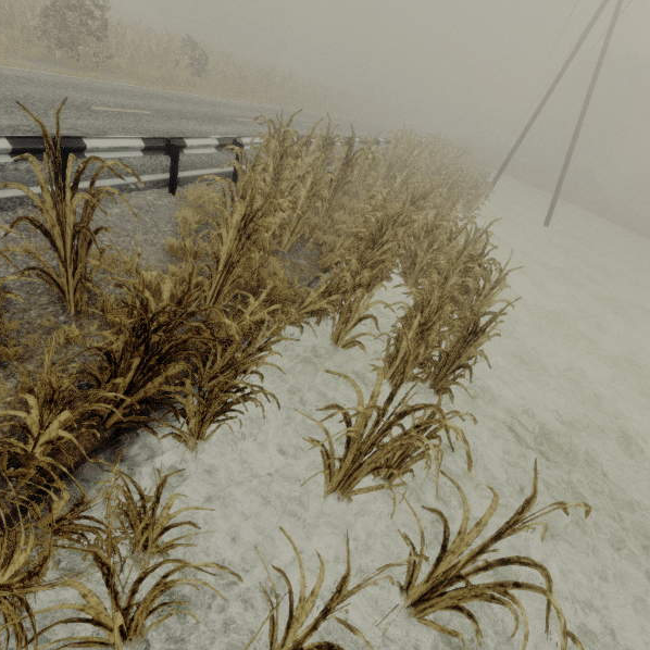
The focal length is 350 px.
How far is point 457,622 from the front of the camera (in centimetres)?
304

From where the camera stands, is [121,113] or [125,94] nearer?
[121,113]

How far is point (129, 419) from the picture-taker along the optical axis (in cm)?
275

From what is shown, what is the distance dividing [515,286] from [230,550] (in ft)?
35.9

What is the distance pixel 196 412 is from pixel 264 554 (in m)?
1.32

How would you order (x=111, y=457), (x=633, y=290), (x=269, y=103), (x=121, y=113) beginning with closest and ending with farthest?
1. (x=111, y=457)
2. (x=121, y=113)
3. (x=633, y=290)
4. (x=269, y=103)

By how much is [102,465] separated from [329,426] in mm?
2325

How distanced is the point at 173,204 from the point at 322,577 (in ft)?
21.1

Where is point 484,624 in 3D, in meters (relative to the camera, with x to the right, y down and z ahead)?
(1.39, 2.62, 3.10)

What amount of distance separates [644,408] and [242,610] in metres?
8.76

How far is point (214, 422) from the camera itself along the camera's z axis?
3.35 metres

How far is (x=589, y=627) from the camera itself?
11.2 feet

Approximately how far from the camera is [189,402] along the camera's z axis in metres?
2.85

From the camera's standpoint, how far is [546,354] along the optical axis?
7.83 m

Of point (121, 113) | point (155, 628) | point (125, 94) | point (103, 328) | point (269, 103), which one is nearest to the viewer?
point (155, 628)

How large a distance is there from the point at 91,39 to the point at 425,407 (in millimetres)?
17921

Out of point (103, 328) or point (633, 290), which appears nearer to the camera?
point (103, 328)

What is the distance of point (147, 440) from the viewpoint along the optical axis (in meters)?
3.16

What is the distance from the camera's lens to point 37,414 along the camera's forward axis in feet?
6.83

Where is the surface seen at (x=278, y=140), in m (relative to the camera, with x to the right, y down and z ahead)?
(-0.79, -3.14, 5.88)

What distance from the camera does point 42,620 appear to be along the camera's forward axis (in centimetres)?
221

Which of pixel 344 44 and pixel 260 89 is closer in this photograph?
pixel 260 89
